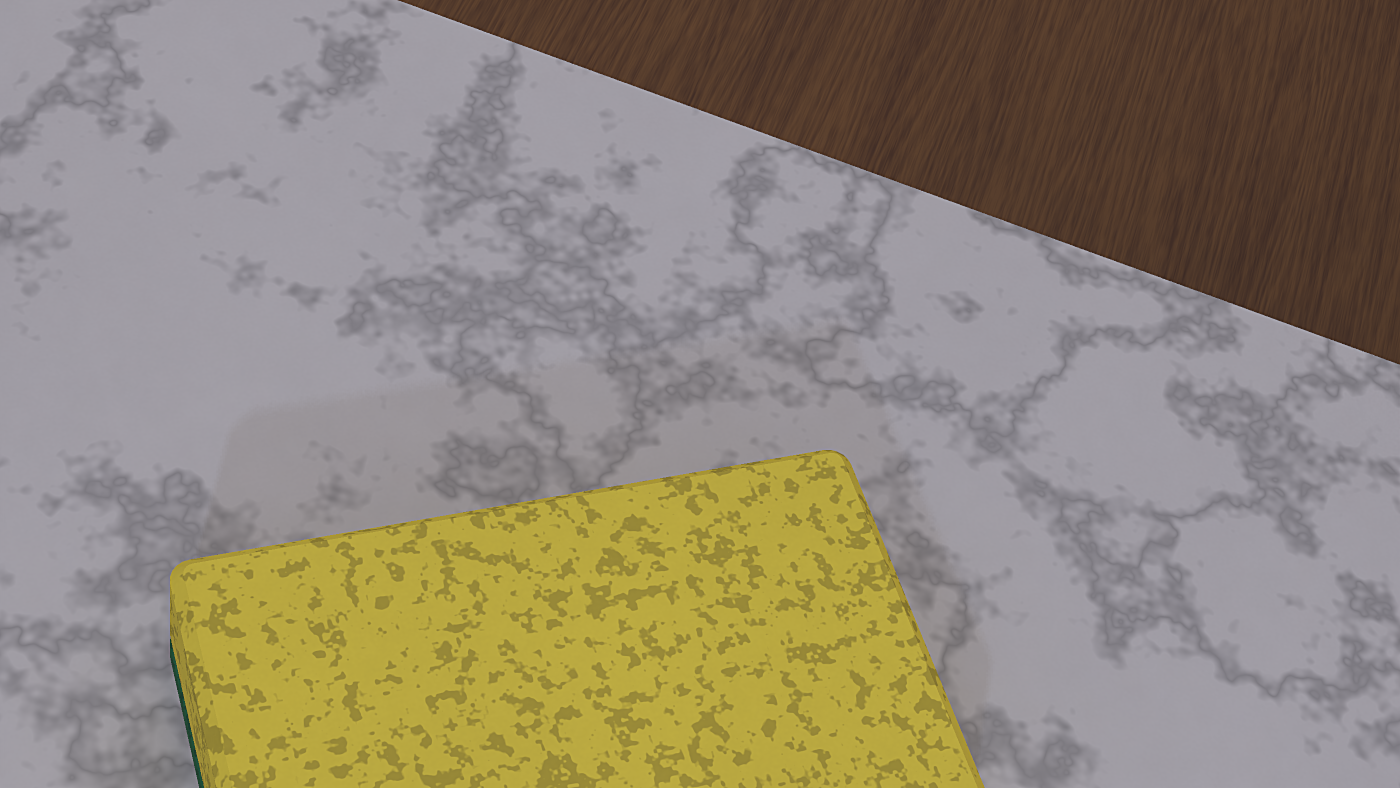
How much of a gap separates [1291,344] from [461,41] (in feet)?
0.558

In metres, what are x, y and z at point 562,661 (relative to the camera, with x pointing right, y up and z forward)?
(-0.021, -0.040, 0.369)

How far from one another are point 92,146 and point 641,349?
107mm

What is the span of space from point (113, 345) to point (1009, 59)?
121.8cm

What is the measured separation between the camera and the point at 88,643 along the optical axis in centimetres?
38.5

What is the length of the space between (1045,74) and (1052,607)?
1.194 m

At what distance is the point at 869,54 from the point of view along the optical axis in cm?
156.2

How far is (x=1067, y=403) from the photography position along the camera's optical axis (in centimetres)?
44.8

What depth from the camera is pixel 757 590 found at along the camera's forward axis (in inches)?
15.04

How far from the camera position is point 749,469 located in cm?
39.6

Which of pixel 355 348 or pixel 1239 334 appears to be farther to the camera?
pixel 1239 334

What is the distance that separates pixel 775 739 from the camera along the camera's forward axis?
36.7cm

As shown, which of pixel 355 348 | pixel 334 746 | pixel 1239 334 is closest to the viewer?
pixel 334 746

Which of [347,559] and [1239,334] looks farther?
[1239,334]

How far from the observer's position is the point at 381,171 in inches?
17.82

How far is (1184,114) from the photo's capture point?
157.9 cm

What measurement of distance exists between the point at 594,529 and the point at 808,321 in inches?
3.25

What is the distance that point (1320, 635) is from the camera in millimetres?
427

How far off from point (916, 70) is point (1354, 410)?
1.121 m

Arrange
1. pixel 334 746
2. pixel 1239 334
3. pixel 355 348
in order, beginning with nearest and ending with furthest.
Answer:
pixel 334 746 → pixel 355 348 → pixel 1239 334

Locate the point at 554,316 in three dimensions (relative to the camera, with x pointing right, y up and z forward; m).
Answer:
(-0.026, 0.014, 0.440)

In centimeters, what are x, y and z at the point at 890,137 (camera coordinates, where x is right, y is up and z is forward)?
(11.9, 16.0, 152.2)
